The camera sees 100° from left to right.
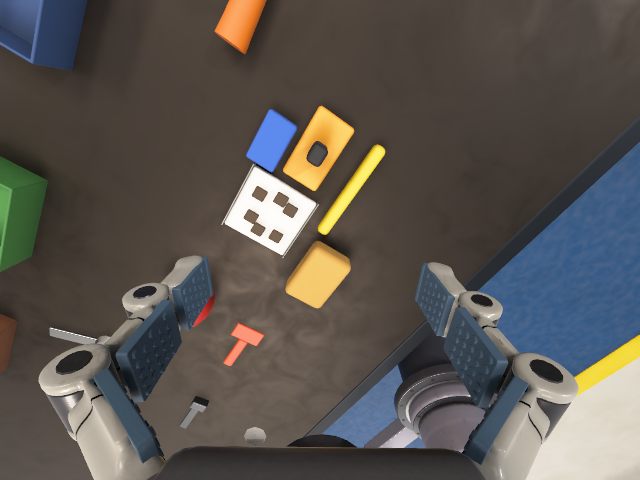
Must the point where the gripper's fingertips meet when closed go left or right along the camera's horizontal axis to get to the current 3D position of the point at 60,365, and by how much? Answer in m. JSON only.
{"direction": "left", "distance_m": 0.067}

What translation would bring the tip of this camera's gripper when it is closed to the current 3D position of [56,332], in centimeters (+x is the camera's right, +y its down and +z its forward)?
(-42.9, 13.2, 30.1)

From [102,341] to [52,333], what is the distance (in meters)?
0.08

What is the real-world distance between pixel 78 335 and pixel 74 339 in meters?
0.01

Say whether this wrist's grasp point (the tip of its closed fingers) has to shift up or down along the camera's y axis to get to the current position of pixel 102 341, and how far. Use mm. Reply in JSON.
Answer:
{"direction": "down", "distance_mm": 147}

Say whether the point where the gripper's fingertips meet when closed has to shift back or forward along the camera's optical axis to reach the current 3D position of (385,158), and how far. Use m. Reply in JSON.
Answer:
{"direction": "forward", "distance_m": 0.188}

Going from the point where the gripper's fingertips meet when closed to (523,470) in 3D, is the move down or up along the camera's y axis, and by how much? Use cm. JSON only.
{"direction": "down", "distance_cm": 3.4}

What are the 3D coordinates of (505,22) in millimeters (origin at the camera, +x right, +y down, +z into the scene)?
(187, -219, 271)

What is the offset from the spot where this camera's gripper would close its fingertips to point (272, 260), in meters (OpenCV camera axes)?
(-0.066, 0.010, 0.249)

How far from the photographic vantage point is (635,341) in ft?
5.18

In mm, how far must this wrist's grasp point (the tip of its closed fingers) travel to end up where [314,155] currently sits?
177

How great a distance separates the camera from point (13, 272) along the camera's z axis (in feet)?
1.30

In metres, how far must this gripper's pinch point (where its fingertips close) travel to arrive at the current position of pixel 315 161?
0.18

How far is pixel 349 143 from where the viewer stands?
320 mm

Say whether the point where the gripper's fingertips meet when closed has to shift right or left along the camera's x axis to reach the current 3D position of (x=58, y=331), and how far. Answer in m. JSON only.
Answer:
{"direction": "left", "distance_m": 0.425}

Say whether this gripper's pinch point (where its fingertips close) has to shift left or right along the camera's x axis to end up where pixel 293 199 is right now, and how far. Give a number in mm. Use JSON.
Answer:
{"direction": "left", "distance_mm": 31}

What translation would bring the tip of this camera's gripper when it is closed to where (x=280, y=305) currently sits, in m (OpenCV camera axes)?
(-0.060, 0.083, 0.283)

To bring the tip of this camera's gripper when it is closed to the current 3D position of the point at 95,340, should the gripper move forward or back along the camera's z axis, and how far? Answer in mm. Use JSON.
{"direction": "forward", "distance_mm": 309}

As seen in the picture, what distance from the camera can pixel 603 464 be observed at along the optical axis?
2149 millimetres
